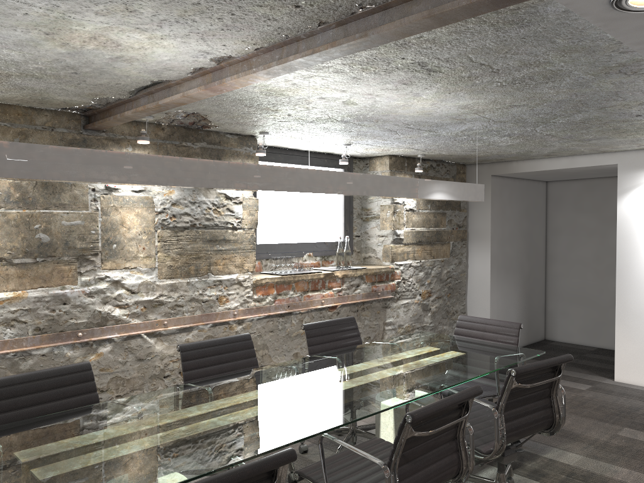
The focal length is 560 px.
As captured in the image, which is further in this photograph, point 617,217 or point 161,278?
point 617,217

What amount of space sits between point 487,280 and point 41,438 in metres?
5.04

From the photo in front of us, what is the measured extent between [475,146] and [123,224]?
2987 millimetres

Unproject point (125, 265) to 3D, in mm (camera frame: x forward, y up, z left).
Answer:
(3563, -151, 1256)

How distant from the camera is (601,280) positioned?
660cm

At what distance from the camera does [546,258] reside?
7.08 m

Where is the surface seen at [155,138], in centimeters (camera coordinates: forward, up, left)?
(369, 68, 110)

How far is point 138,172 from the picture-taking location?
2007mm

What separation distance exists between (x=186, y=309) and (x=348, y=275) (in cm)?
161

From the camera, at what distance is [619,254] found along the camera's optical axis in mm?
5184

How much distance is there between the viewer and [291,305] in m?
4.49

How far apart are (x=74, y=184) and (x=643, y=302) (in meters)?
4.79

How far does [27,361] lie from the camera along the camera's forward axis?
3177 millimetres

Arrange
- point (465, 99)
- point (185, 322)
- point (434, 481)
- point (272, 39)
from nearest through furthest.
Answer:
1. point (272, 39)
2. point (434, 481)
3. point (465, 99)
4. point (185, 322)

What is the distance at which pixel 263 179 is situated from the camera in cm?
240

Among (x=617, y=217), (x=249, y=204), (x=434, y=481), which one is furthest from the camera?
(x=617, y=217)

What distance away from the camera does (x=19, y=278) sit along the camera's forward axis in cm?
314

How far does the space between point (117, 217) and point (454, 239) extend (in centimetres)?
379

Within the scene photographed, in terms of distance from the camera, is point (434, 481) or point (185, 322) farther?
point (185, 322)

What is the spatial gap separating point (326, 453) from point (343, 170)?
2.77 meters

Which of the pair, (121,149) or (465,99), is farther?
(121,149)

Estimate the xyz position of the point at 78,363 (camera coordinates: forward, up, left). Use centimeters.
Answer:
(260, -57, 113)

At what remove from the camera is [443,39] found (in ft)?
6.61
